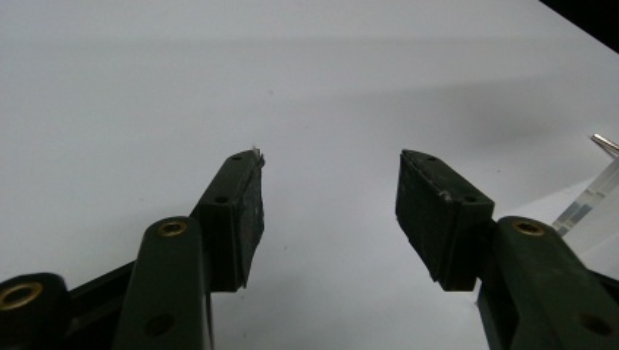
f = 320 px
Prompt: Let me know the depth of the spot at x=361, y=190. Answer in cm. Number only.
Response: 17.4

Prompt: Tell me the distance between the camera and the spot at x=447, y=213. Answer in cm. Number only.
Response: 7.8

Prompt: What is the range offset of the spot at x=311, y=120 behind the spot at x=6, y=218? Answer in cm. Number only.
Response: 8.1

Prompt: What is the depth value of the spot at x=393, y=231? Answer in cm. Number only.
Response: 16.3

